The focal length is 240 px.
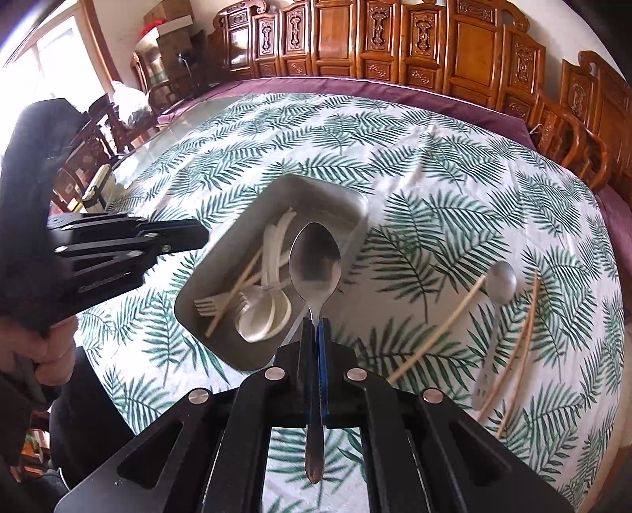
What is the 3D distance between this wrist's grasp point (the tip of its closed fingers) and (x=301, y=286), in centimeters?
2.7

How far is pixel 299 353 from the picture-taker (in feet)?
0.31

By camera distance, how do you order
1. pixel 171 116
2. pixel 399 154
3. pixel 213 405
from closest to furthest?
pixel 213 405 → pixel 399 154 → pixel 171 116

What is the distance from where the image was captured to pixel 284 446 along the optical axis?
0.17 meters

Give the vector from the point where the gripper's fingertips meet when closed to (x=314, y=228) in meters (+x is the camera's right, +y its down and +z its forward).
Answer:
(-0.001, -0.058, 0.007)

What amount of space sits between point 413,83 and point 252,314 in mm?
1237

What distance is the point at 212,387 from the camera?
21.1 cm

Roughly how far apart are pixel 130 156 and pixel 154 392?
800 millimetres

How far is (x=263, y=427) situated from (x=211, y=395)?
2.2 centimetres

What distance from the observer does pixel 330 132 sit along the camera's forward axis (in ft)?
1.40

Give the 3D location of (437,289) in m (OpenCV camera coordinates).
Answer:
(0.131, 0.024, 0.236)

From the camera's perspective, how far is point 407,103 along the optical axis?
0.72 m

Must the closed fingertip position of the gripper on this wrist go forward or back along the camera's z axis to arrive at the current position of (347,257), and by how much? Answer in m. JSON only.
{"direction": "forward", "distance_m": 0.101}

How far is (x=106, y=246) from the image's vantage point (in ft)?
0.31

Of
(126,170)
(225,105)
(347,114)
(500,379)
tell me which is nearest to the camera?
(500,379)

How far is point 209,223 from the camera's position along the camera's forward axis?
33.2cm

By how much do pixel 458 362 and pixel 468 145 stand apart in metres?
0.42

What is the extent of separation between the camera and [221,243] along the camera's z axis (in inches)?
9.43

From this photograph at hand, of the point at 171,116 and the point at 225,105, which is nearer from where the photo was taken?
the point at 225,105

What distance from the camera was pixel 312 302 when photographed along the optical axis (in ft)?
0.43

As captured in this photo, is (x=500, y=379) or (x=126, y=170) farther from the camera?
(x=126, y=170)

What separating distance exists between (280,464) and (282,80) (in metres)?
1.51

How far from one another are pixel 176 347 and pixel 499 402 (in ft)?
1.16

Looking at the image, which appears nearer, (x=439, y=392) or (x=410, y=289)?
(x=439, y=392)

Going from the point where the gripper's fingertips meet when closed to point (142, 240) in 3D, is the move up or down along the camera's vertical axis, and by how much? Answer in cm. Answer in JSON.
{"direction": "up", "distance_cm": 5.2}

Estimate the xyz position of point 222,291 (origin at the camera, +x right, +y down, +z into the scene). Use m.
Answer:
(-0.104, 0.028, 0.261)

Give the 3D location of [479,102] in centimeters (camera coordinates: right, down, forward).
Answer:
(75.2, -75.0, 72.2)
